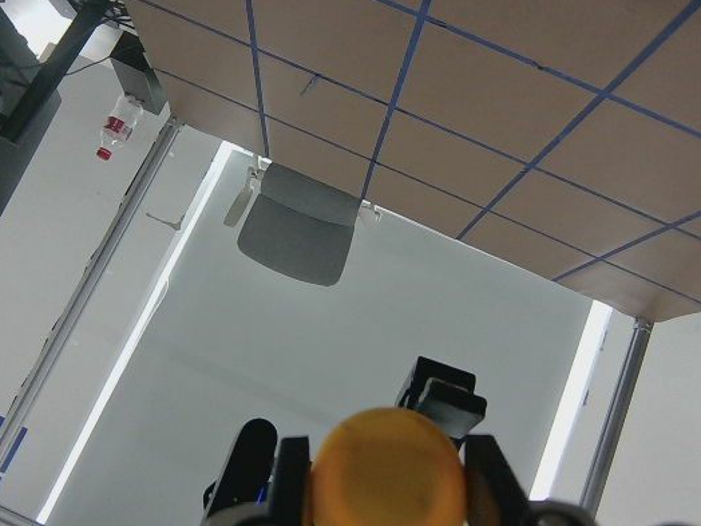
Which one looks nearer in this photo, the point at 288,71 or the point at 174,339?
the point at 288,71

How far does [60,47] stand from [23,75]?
0.371ft

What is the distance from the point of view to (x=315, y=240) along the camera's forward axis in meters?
2.388

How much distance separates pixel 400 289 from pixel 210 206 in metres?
0.840

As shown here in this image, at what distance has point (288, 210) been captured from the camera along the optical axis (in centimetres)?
241.3

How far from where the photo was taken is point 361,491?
0.151 meters

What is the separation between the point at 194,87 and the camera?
122.5 centimetres

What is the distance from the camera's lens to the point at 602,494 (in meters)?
1.364

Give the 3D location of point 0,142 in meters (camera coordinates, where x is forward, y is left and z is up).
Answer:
(1.211, 0.691, 0.238)

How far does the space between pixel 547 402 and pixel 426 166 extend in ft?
5.379

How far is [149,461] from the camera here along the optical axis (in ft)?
7.758

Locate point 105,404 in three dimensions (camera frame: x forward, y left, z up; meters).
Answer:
(2.392, 0.944, -0.546)

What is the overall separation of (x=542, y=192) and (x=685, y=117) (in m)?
0.333

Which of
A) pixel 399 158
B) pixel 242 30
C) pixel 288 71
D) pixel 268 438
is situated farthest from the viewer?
pixel 399 158

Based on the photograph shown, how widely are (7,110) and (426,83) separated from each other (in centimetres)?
84.0

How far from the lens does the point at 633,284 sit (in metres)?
1.265

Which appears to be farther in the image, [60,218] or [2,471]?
[60,218]

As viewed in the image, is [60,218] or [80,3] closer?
[80,3]

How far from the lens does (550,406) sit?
2.466 meters

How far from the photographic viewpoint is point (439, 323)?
8.178 ft

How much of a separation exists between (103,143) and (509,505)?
58.03 inches

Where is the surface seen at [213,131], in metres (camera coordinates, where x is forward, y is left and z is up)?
(1.424, 0.316, 0.302)

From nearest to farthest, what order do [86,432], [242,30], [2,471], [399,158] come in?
[242,30] → [399,158] → [2,471] → [86,432]
